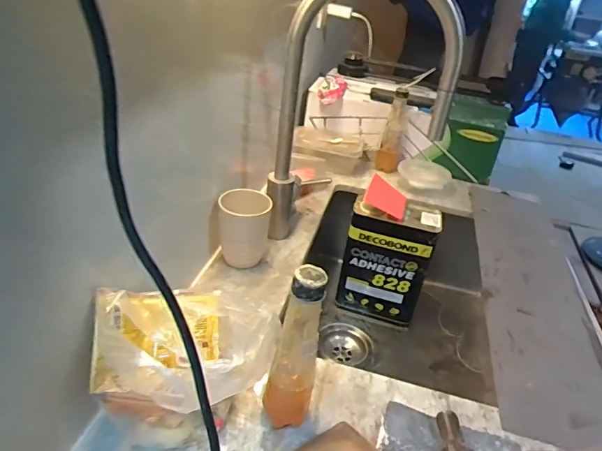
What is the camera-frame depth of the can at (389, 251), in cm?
89.4
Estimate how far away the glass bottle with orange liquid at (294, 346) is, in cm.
42.5
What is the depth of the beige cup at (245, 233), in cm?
66.6
